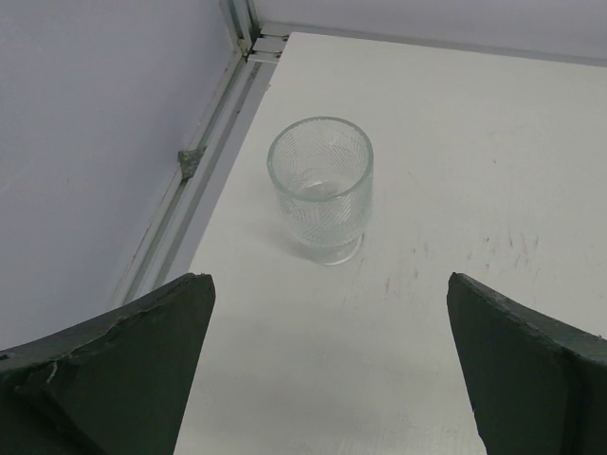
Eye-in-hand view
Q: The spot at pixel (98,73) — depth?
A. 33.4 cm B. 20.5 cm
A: A.
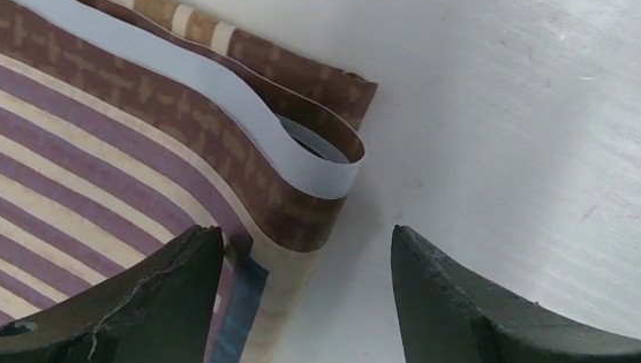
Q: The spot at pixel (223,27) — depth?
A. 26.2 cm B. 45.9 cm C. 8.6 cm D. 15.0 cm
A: D.
